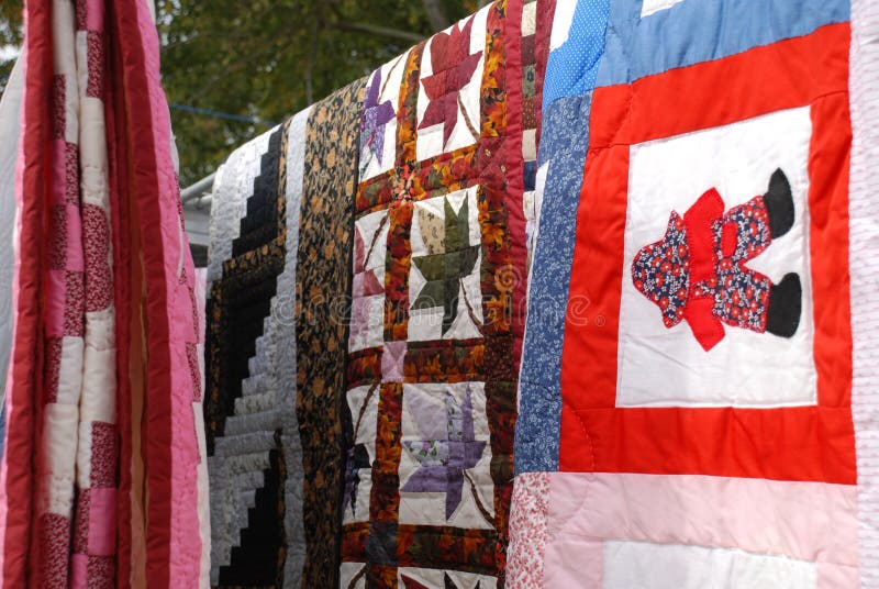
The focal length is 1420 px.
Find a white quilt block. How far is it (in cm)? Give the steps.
Pixel: (740, 347)
Edges: (704, 404), (733, 123)
Apparent size = sqrt((733 - 704)^2 + (404 - 123)^2) = 282 px
Real size: about 30.3 cm
Distance = focal length * real size / apparent size = 1420 * 30.3 / 282 = 152.6 cm
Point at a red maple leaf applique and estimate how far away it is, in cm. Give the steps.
Pixel: (449, 79)
Edges: (443, 146), (458, 23)
Apparent size = sqrt((458 - 443)^2 + (146 - 23)^2) = 124 px
Real size: about 17.4 cm
Distance = focal length * real size / apparent size = 1420 * 17.4 / 124 = 199.3 cm
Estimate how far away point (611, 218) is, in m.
1.615
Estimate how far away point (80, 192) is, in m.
1.484
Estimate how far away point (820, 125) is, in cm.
144.7
